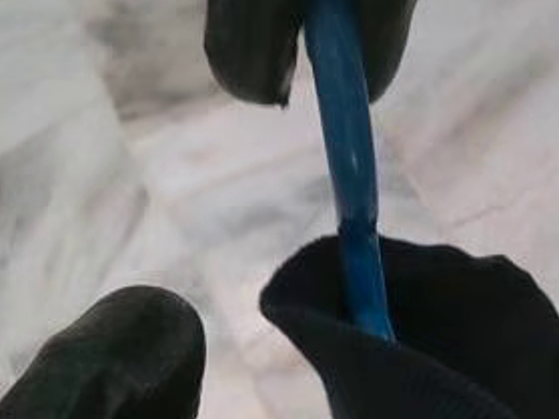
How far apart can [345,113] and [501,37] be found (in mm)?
888

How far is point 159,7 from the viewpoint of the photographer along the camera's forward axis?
1.10 m

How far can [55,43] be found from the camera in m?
1.12

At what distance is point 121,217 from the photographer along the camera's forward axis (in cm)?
97.1

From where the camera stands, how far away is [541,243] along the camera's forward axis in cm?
82.7

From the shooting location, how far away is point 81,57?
3.609ft

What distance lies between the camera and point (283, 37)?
11.9 cm

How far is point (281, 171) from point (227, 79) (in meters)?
0.81

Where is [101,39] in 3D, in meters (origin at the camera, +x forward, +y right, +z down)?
(1.105, -0.223, -0.213)

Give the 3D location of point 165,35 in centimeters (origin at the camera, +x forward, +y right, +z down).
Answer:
(107.7, -13.9, -21.6)

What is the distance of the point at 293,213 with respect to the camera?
0.91 meters

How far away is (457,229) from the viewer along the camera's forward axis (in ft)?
2.82

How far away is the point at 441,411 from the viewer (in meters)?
0.10

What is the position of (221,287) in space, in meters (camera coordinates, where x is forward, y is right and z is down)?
(0.895, -0.062, 0.088)
